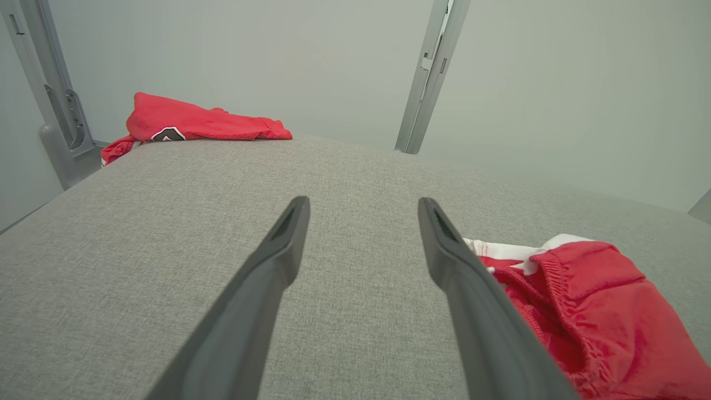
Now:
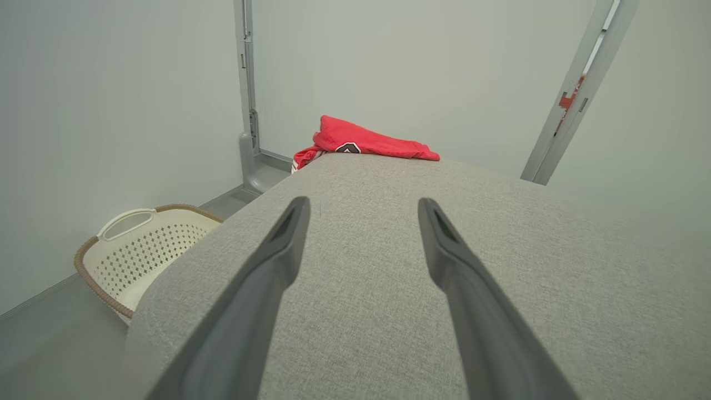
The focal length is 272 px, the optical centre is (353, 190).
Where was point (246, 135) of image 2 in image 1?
[51, 128]
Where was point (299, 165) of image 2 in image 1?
[106, 165]
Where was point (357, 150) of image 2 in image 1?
[180, 136]
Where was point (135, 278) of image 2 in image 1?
out of view
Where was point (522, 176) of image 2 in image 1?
[396, 147]
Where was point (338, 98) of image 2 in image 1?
[183, 68]
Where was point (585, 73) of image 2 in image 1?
[442, 32]
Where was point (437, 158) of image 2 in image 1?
[289, 136]
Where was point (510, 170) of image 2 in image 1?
[383, 142]
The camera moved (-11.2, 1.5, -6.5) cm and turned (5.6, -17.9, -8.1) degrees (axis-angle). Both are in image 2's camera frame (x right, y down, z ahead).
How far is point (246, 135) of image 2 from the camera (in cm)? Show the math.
Same point in image 1: (51, 128)
Lens distortion: too large to triangulate
Depth ≈ 81.4 cm
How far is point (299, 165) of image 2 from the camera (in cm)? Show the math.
Same point in image 1: (106, 165)
Lens distortion: too large to triangulate
Depth ≈ 56.4 cm
